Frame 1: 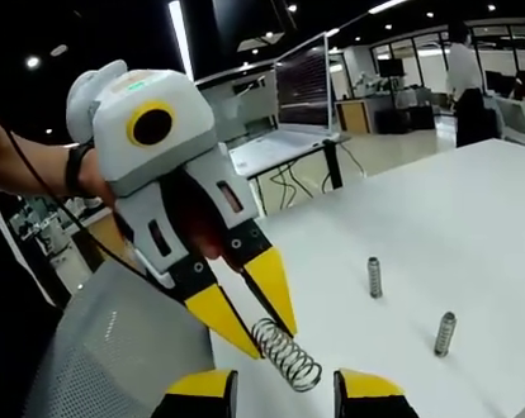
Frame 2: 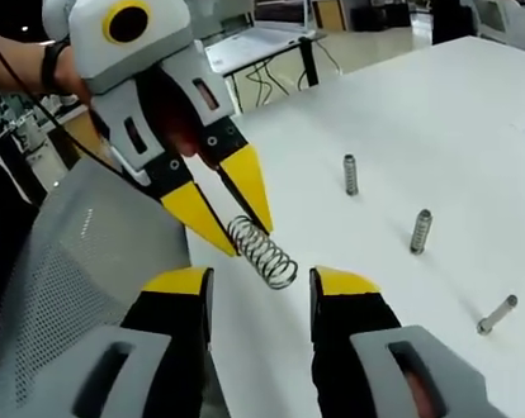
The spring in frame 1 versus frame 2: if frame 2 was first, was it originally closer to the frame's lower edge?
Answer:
no
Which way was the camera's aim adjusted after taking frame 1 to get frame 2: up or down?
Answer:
down
